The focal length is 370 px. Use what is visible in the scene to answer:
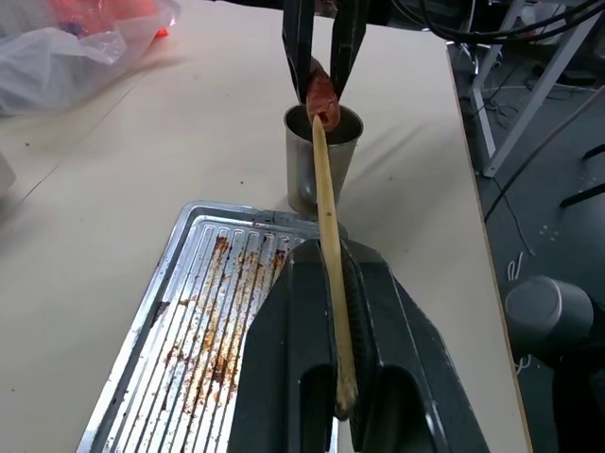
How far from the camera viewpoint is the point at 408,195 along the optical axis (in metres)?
0.351

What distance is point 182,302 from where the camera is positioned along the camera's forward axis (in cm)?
25.7

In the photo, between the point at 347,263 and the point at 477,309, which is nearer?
the point at 347,263

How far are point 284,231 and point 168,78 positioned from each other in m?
0.305

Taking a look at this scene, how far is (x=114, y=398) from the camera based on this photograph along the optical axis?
211 mm

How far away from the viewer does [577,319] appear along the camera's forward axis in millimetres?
394

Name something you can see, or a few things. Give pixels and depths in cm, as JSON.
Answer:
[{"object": "cup", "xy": [301, 168], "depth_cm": 29.7}, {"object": "sausage", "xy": [321, 93], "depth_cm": 18.3}, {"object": "skewer", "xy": [326, 207], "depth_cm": 10.0}]

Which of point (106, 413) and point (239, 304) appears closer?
point (106, 413)

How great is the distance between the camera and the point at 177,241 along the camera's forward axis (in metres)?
0.292

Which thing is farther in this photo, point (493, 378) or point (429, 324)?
point (493, 378)

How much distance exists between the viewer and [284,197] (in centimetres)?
34.5

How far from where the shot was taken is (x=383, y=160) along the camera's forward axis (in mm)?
384

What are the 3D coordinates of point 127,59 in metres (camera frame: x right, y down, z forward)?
(-0.215, -0.217, 0.471)

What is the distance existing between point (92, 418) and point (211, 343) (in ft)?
0.244

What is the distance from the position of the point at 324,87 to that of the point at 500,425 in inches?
8.86

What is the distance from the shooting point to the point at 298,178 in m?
0.309

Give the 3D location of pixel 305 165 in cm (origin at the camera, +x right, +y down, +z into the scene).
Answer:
(0.8, -5.0, 29.2)

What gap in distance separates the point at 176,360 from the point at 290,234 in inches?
5.07
